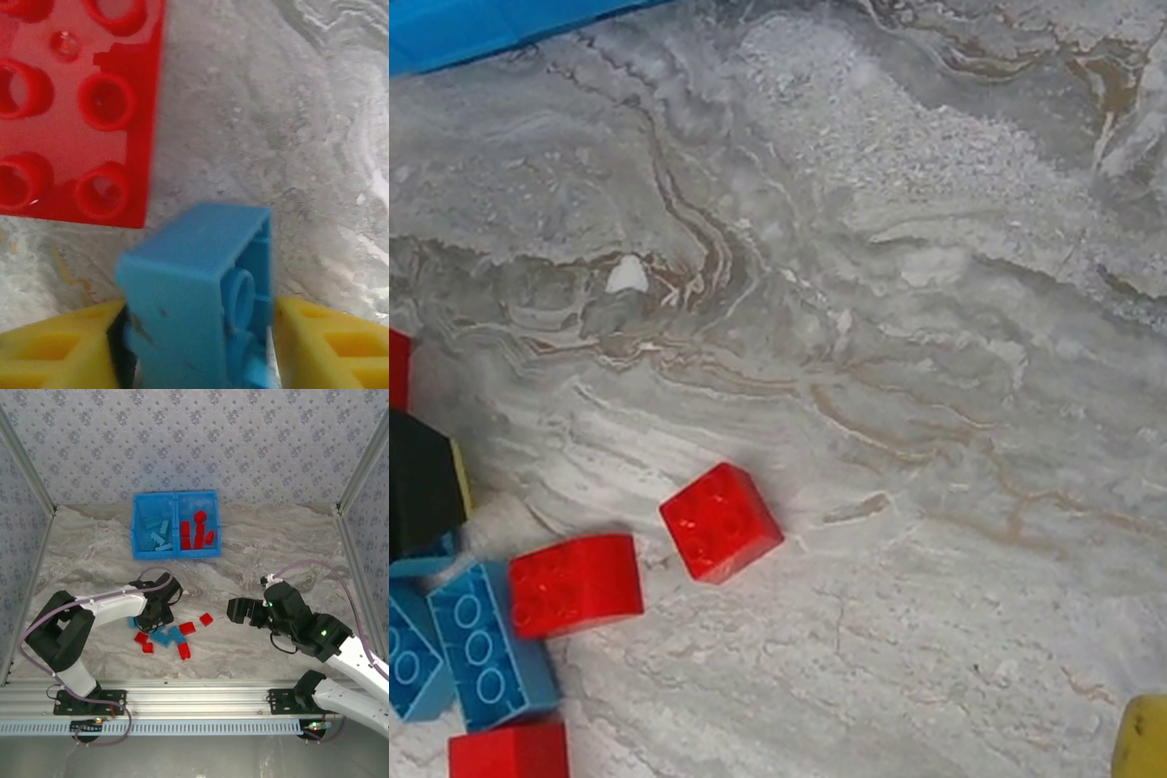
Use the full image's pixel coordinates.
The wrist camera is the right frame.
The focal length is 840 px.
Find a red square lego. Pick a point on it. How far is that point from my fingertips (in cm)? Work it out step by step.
Where the fingertips would meet: at (706, 744), depth ≈ 9.3 cm
Red square lego: at (721, 521), depth ≈ 29.2 cm
Ahead = object depth - fingertip depth = 29.2 - 9.3 = 19.9 cm
Right of the fingertips ≈ 0.8 cm
Down from the fingertips ≈ -0.3 cm
Total distance = √(ahead² + right² + down²) = √(19.9² + 0.8² + (-0.3)²) = 19.9 cm
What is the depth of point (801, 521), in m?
0.30
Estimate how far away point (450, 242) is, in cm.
42.9
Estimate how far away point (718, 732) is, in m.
0.30
